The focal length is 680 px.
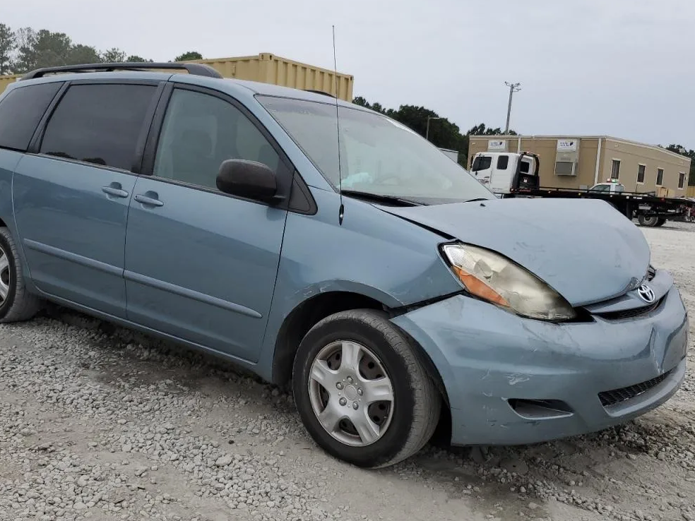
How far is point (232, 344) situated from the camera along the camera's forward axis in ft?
10.9

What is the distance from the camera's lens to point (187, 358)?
4248 mm

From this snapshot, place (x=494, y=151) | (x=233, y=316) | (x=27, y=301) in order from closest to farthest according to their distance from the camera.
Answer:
(x=233, y=316) → (x=27, y=301) → (x=494, y=151)

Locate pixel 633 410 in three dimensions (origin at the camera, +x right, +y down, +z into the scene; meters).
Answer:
(1.16, 0.61, 2.82)

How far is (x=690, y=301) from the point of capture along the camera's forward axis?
25.1 feet

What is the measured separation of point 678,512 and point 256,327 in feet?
6.35

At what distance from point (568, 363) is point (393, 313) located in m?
0.71

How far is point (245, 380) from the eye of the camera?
3950 mm

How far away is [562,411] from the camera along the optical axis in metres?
2.69

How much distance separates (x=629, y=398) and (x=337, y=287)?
50.4 inches

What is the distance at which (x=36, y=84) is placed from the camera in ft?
15.3

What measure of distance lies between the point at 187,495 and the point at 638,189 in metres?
39.0

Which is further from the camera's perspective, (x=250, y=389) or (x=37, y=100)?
(x=37, y=100)

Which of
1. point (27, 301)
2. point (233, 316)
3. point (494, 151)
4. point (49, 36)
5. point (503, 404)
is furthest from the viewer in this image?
point (49, 36)

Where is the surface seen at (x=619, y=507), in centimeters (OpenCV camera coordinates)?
(110, 100, 280)

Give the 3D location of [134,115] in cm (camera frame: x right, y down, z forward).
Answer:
(-123, -84, 390)

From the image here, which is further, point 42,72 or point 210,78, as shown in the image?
point 42,72

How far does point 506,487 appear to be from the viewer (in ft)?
9.56

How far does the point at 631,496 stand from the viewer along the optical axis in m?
2.89

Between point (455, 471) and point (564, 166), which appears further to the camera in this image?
point (564, 166)

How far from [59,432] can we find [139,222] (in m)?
1.15

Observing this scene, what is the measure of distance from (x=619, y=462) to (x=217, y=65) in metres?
8.32

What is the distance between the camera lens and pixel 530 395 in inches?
103
